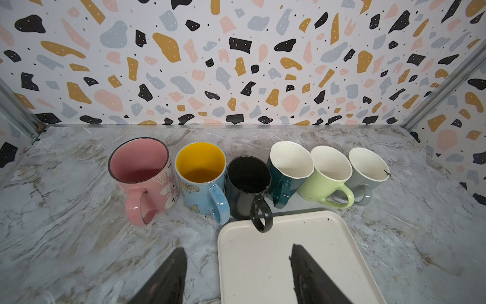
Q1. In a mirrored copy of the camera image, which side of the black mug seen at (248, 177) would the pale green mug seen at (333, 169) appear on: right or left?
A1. Left

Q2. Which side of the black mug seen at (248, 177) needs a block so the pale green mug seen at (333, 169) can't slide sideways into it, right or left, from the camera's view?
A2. Right

